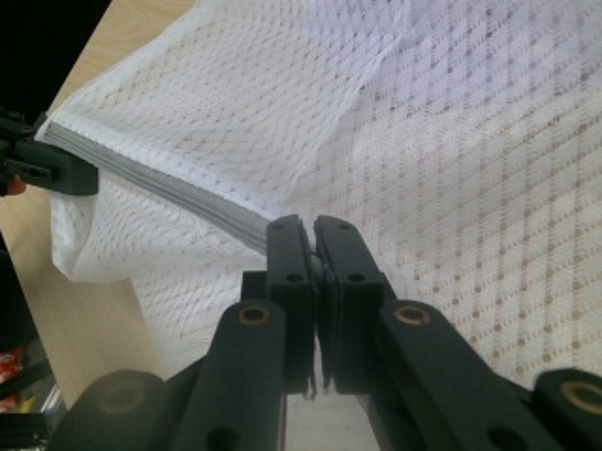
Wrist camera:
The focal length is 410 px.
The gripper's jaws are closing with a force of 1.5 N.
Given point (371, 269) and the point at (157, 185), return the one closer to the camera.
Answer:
point (371, 269)
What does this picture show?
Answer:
A black robotic gripper is holding a white mesh fabric item with a grey strip along it, over a light wooden surface, with another black gripper at the left.
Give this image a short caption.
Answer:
Gripper handling white mesh fabric
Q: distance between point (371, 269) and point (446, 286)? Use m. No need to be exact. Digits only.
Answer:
0.07
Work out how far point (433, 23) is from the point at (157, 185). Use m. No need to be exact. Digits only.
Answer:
0.12
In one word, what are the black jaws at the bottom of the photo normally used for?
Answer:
Gripping
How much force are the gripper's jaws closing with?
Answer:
The jaws are closing with a force of 1.5 N.
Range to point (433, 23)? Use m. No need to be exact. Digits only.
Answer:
0.16
